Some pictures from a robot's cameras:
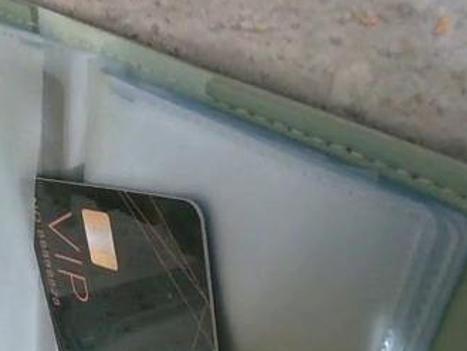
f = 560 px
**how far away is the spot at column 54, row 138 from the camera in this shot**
I'd estimate 11.0 cm.

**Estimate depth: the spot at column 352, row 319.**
I'd say 8.0 cm.

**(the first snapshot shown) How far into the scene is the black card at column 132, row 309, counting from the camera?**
Maybe 10.2 cm.

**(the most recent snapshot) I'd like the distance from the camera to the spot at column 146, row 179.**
9.7 cm, roughly.

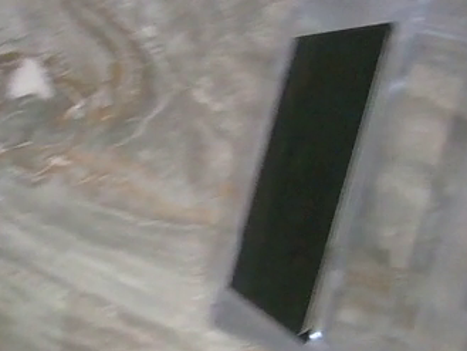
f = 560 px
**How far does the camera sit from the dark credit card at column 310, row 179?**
The dark credit card at column 310, row 179 sits about 16.7 cm away.

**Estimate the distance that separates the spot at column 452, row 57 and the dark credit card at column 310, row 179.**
Around 6.7 cm.

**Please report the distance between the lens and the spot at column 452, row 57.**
It's roughly 18.9 cm from the lens.

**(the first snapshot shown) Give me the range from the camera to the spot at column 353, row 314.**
8.0 cm.

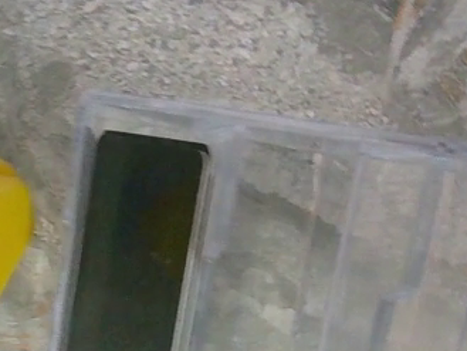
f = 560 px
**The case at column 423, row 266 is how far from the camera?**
The case at column 423, row 266 sits about 14.3 cm away.

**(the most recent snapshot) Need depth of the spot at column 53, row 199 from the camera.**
Its depth is about 15.9 cm.

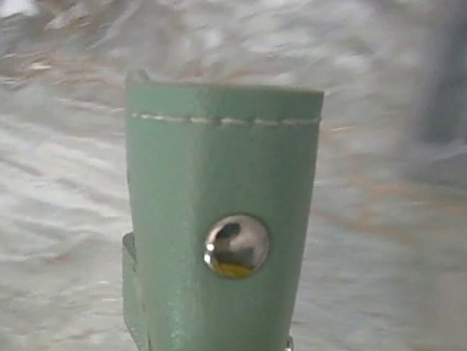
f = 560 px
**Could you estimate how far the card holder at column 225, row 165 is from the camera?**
5.7 cm, roughly.

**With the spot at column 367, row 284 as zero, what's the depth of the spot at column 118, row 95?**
Approximately 4.4 cm.

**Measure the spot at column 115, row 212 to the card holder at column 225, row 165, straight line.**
Looks like 18.6 cm.

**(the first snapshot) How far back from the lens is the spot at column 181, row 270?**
Around 9.4 cm.

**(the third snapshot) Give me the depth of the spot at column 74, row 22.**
The depth is 15.7 cm.

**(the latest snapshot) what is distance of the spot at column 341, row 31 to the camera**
22.4 cm, roughly.

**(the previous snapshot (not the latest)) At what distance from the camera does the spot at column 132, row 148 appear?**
About 15.5 cm.

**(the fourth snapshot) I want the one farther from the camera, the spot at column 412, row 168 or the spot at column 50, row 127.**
The more distant is the spot at column 50, row 127.

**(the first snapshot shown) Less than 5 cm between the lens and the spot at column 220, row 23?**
Nope.

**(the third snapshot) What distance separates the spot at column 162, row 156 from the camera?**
Roughly 15.4 cm.

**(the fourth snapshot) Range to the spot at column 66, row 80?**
25.5 cm from the camera.

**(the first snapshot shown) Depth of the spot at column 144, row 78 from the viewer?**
Depth: 9.5 cm.

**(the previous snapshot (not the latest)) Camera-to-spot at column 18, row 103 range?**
It's 16.0 cm away.

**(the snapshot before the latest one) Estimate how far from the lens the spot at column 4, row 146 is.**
Estimated at 16.1 cm.

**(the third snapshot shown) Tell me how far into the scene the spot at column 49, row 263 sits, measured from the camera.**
15.9 cm or so.

